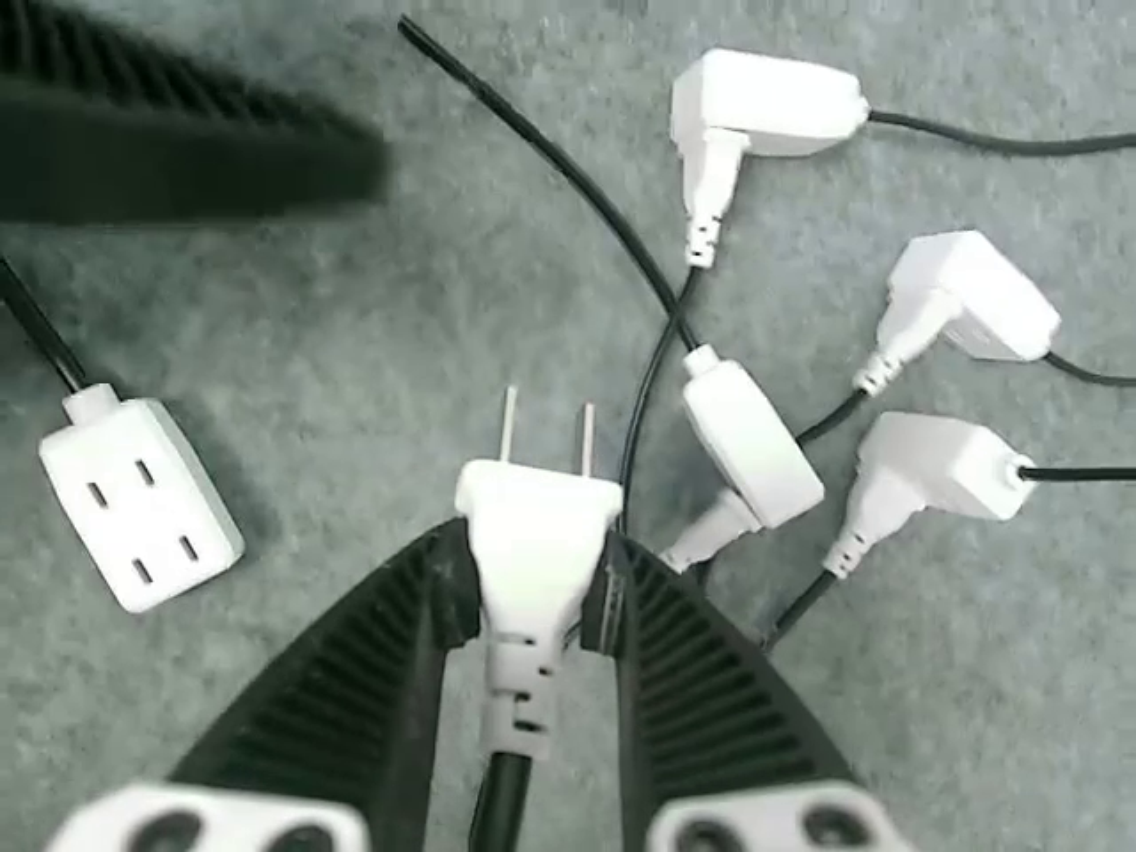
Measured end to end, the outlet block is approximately 5.8 cm.
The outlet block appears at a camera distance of 20.3 cm.
